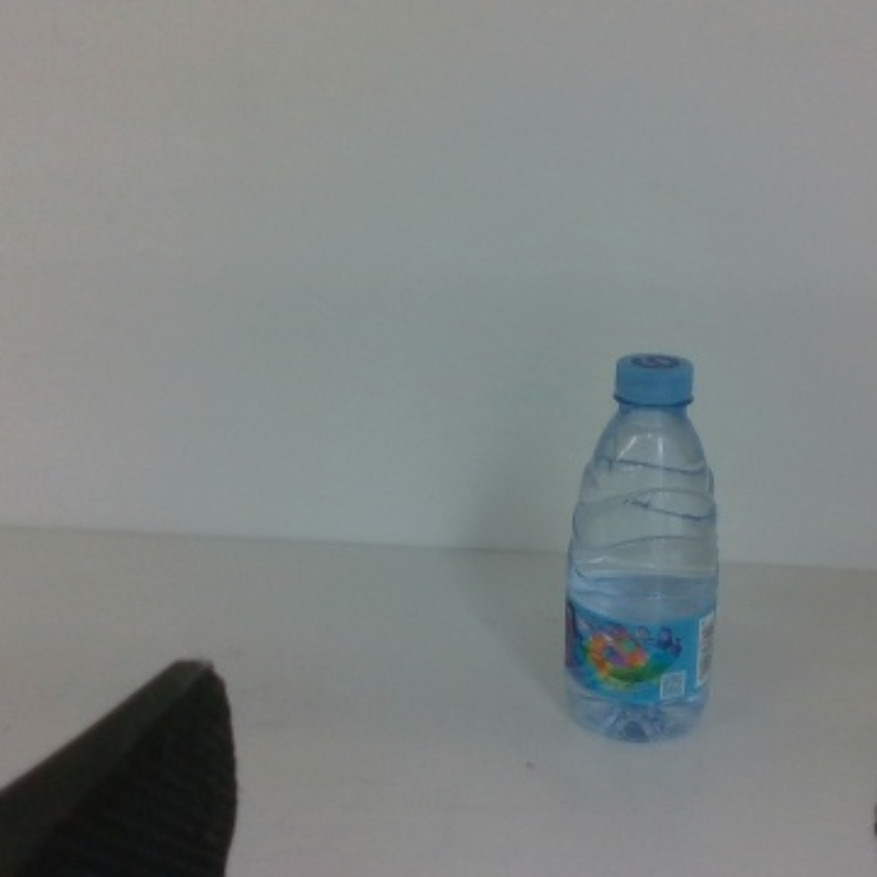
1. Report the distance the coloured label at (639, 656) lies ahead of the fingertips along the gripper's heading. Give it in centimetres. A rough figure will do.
30 cm
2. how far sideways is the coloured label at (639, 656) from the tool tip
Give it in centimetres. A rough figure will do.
right: 5 cm
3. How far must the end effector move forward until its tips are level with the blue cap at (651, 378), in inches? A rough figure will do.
13 in
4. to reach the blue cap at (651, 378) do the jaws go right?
yes
